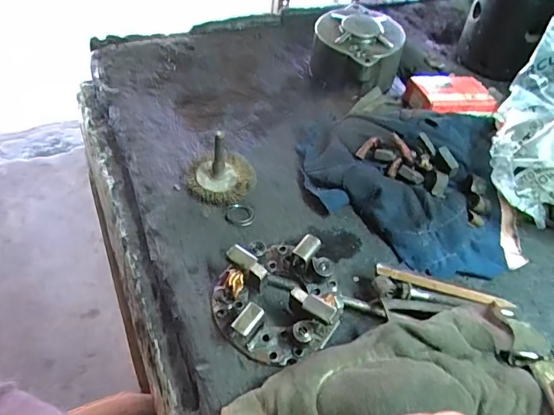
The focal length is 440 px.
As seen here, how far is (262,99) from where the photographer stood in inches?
15.05

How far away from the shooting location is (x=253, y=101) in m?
0.38

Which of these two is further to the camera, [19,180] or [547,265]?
[19,180]

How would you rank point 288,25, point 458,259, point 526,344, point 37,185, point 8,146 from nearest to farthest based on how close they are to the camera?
point 526,344 < point 458,259 < point 288,25 < point 37,185 < point 8,146

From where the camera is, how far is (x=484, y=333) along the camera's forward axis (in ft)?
0.71

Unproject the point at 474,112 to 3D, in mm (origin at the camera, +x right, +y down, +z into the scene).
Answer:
(156, -75, 350)

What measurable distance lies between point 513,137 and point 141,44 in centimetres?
31.8

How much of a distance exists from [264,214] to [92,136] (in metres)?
0.17

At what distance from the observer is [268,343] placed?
0.23 m

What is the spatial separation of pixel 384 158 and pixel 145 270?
18.0cm

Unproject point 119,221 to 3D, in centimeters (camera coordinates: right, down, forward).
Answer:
(-11.1, 1.0, 31.3)

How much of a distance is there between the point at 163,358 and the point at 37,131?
1.90m

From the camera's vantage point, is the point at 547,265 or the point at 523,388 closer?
the point at 523,388

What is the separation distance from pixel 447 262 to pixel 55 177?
142.3cm

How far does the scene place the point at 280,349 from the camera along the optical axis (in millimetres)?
228

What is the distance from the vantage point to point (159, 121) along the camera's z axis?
1.148 feet

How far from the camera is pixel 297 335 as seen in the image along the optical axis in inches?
8.64

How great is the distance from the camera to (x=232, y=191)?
30.2cm

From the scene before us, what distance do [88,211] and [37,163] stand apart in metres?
0.32

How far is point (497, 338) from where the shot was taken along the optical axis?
219mm

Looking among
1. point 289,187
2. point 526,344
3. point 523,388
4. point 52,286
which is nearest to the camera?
point 523,388

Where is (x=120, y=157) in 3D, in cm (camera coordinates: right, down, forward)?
(-12.3, -3.9, 34.7)
